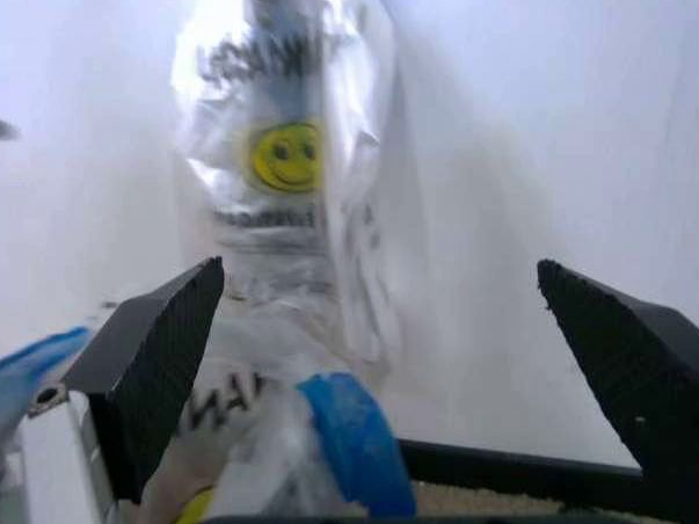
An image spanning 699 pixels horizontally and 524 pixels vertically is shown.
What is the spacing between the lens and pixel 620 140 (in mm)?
391

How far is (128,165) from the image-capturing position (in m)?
0.54

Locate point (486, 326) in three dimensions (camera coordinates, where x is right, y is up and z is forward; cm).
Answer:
(16.4, -5.8, 45.7)

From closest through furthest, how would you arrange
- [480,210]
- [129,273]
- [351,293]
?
[351,293] < [480,210] < [129,273]

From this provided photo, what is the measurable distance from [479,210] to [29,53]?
661mm

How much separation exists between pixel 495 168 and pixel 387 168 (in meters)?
0.12

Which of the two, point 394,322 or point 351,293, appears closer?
point 351,293

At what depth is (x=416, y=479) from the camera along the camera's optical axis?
0.51 meters

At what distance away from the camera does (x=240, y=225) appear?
450mm

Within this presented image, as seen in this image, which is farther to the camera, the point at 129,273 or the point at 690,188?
the point at 129,273

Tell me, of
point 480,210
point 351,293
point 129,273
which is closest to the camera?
point 351,293

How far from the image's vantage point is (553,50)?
0.39 meters

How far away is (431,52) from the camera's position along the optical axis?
16.17 inches

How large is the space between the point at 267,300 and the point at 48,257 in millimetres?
455

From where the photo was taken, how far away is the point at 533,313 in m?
0.44

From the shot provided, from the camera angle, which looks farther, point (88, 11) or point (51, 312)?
point (51, 312)

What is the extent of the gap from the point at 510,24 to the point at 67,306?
2.454ft

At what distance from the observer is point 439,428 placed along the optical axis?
495mm

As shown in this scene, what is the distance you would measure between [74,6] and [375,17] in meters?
0.45

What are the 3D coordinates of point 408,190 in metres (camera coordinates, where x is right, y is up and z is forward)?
(0.069, 0.062, 0.444)

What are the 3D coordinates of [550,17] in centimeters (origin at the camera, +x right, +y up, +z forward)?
(20.1, 18.3, 38.1)

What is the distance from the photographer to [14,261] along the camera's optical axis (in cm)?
65.6

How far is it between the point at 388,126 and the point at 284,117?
120 mm
